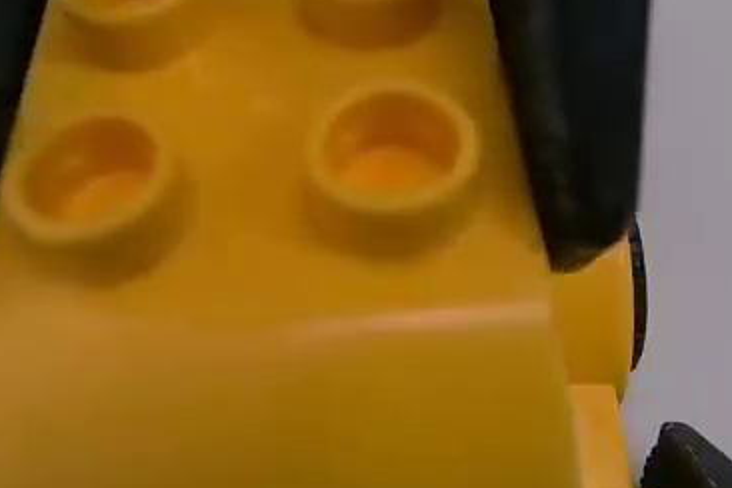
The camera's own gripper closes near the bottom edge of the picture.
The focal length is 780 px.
(1) By how much, and which way, is the yellow block near (263, 411) off to the side of the gripper in cm?
Solution: left by 0.7 centimeters
(2) The yellow block near (263, 411) - up or down from the tool axis in the wrist image?
Solution: up
